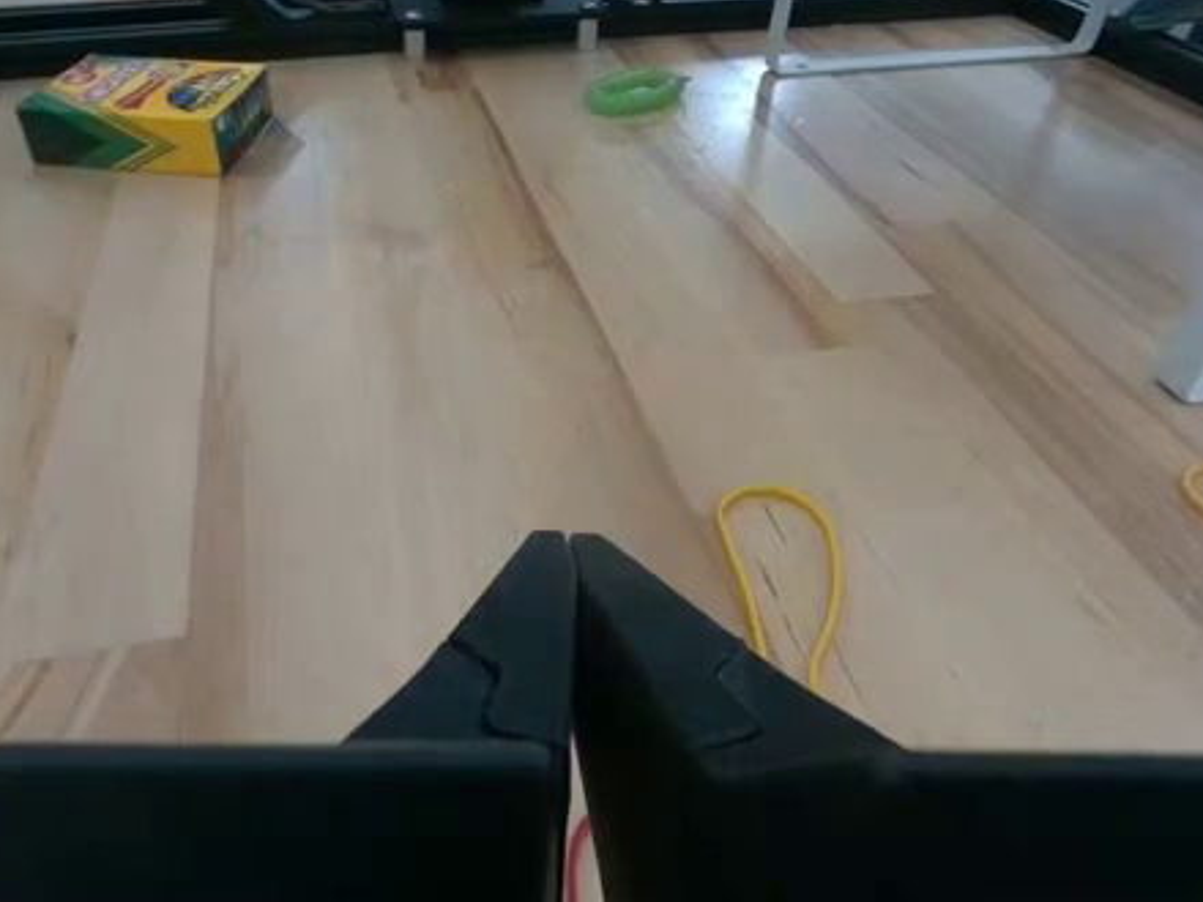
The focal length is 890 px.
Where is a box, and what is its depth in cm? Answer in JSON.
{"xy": [135, 113], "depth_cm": 40.0}
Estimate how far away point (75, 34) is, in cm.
51.1
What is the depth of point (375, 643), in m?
0.217
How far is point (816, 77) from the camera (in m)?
0.513
